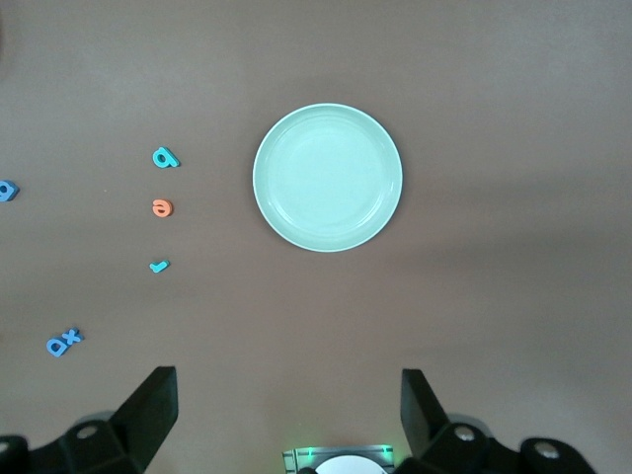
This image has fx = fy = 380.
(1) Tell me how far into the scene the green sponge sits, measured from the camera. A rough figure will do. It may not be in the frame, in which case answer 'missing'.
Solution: missing
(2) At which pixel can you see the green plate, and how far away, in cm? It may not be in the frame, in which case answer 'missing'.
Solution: (272, 213), 53 cm
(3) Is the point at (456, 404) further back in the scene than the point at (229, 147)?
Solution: yes
